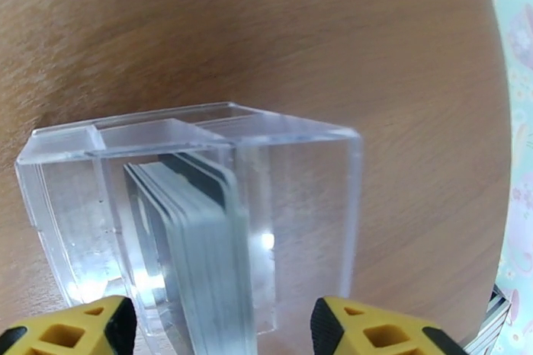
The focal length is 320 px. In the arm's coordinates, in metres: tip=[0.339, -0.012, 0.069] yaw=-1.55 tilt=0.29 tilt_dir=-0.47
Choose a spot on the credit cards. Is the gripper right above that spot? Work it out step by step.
Credit cards: pixel (194, 235)
Going straight down, the gripper lands at: (240, 304)
Gap right in the image ~ -0.012 m
Gap up in the image ~ 0.026 m
Image right, in the arm's axes = (cos(yaw), sin(yaw)) = (cos(-1.55), sin(-1.55)) = (0.021, -1.000)
Image up, in the arm's axes = (-sin(yaw), cos(yaw)) = (1.000, 0.021)
Move = gap right * image right + gap up * image up = -0.012 * (0.021, -1.000) + 0.026 * (1.000, 0.021) = (0.026, 0.013) m
New position = tip + move = (0.339, -0.012) + (0.026, 0.013) = (0.365, 0.001) m
Distance to move = sqrt(0.026**2 + 0.013**2) = 0.029 m
Lined up (within 0.02 m)? 0.029 >= 0.02, so no
